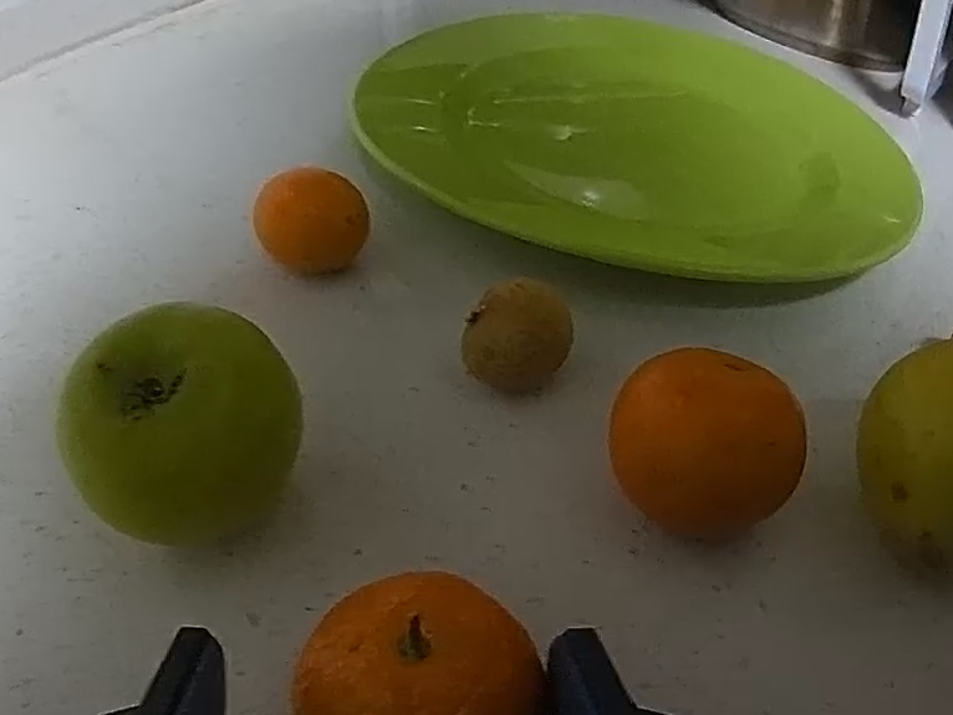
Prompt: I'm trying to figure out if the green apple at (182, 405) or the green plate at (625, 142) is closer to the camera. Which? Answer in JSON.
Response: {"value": "green apple"}

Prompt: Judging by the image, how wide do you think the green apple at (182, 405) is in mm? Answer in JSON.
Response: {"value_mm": 47}

